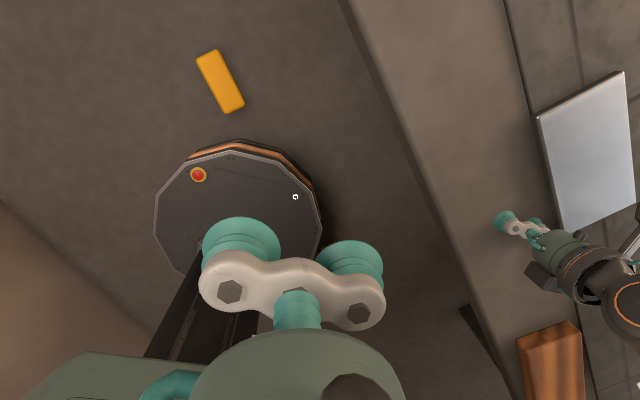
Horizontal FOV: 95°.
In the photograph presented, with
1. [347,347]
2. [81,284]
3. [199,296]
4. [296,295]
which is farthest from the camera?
[81,284]

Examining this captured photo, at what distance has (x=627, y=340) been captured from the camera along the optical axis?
259 mm

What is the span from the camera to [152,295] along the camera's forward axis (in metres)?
1.367

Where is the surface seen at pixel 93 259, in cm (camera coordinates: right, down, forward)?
(-97.6, 25.6, 126.9)

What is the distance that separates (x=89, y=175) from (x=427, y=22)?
1.288 meters

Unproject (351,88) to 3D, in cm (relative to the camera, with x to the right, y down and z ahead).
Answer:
(11.6, -41.1, 108.5)

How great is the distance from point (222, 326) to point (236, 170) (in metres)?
0.444

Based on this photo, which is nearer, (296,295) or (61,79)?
(296,295)

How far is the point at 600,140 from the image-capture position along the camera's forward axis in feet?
1.240

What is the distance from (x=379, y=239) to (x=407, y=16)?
1113 millimetres

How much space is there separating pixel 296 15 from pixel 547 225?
944 millimetres

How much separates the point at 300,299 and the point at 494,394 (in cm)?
243.1

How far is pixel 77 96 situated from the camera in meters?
1.019

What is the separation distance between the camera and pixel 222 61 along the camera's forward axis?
3.258ft

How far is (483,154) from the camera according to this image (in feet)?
1.290

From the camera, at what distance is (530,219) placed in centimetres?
43.8

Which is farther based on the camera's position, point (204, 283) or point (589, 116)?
point (589, 116)

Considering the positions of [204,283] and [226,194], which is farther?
[226,194]

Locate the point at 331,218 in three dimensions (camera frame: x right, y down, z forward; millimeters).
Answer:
(50, 81, 1289)

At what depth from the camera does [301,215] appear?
0.988m

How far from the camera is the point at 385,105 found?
39.6 cm

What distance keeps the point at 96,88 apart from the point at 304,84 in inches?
28.23

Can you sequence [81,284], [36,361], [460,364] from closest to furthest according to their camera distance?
[36,361]
[81,284]
[460,364]
